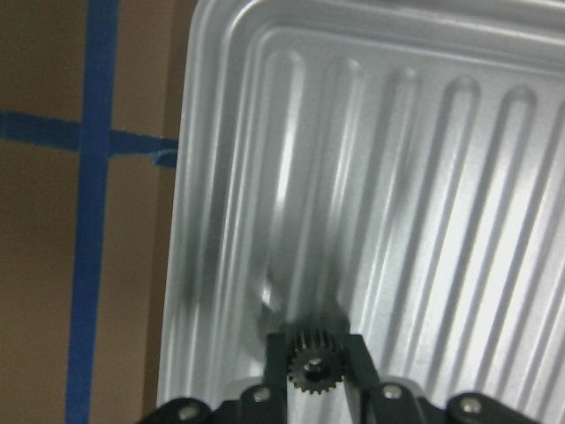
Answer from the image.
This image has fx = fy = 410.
The gear at <316, 359> — how wide is it in reality? Measure in m. No need to be exact.
0.02
